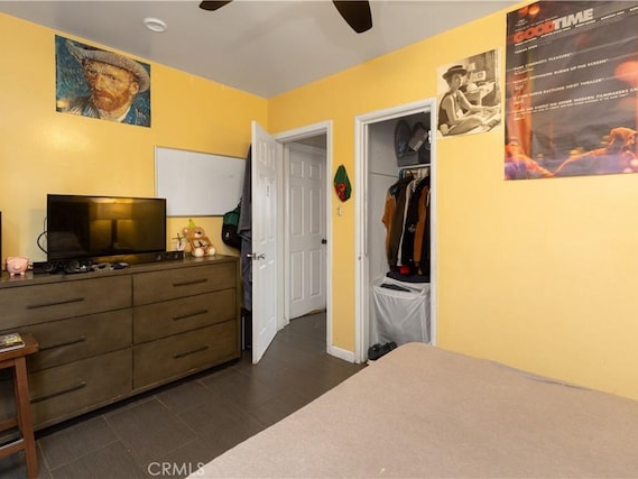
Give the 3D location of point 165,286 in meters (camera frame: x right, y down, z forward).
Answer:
(-1.06, 0.33, 2.32)

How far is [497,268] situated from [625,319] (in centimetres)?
63

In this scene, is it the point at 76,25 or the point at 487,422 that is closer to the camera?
the point at 487,422

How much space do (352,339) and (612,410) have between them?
6.39 feet

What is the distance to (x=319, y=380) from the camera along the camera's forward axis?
2.52m

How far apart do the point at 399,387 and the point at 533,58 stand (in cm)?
195

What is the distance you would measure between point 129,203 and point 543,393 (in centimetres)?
259

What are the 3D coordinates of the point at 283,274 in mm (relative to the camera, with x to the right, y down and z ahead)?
(-404, 393, 3775)

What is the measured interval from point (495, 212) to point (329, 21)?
161 cm

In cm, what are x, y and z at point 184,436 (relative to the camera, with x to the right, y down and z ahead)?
(-75, 110, 186)

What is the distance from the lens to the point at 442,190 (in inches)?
90.9

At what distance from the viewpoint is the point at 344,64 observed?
107 inches

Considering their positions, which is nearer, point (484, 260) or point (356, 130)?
point (484, 260)

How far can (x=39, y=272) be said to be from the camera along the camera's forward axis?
6.67 feet

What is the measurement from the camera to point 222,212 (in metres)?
3.20

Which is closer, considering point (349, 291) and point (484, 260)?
point (484, 260)

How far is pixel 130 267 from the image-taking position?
2200 mm

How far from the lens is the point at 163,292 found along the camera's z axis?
2314mm

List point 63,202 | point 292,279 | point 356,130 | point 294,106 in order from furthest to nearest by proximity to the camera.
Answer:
point 292,279 → point 294,106 → point 356,130 → point 63,202

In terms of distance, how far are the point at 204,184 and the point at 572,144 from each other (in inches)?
107

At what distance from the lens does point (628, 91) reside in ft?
5.34

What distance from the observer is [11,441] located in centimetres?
177

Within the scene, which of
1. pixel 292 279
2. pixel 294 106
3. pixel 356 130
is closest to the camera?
pixel 356 130
